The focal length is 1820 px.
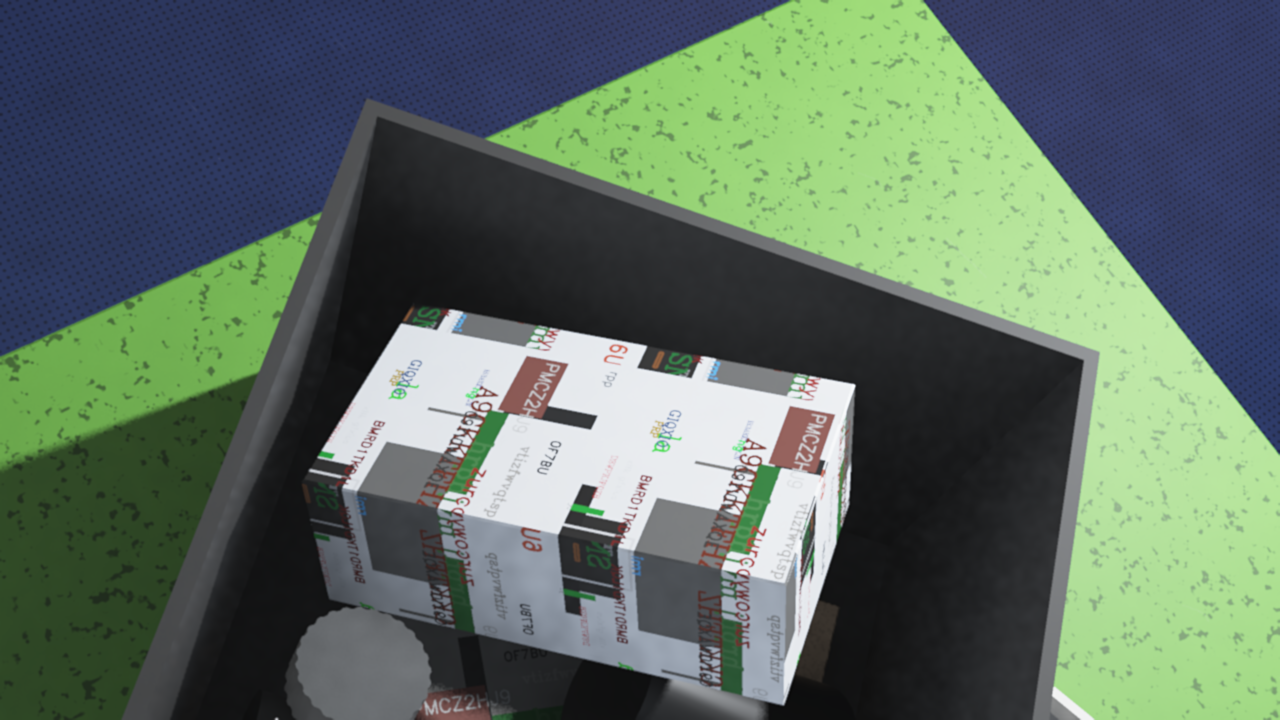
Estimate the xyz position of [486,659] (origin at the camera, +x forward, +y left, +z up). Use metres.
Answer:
(0.797, 0.067, -0.131)

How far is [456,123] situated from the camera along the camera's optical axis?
1928 millimetres

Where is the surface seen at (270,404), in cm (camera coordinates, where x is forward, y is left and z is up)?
(64.2, 13.0, -1.6)

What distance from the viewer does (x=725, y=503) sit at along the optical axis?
0.629m

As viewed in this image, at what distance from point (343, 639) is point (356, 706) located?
27 millimetres

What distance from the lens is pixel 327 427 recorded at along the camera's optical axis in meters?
0.857

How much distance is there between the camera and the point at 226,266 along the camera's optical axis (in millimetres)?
884

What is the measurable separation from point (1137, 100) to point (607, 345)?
1.620 meters

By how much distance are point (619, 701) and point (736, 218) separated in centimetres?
31.7

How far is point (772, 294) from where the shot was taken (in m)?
0.723

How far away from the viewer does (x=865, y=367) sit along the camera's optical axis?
75.5cm

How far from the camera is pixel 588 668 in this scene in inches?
30.36

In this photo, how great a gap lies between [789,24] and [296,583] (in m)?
0.430

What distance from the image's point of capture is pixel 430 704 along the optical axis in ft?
2.568

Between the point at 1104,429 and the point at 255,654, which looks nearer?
the point at 255,654

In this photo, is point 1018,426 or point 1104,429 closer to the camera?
point 1018,426

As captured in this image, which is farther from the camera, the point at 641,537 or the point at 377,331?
the point at 377,331

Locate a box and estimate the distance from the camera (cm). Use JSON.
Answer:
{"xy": [587, 498], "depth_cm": 63.3}
